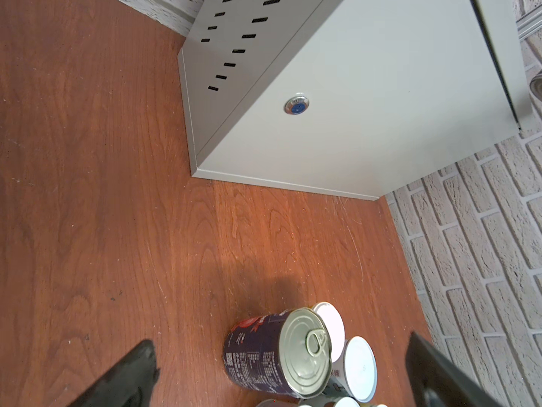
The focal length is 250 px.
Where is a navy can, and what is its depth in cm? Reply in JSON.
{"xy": [277, 348], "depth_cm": 23.6}
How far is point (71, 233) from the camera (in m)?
0.250
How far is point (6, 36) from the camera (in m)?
0.273
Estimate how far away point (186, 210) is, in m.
0.337
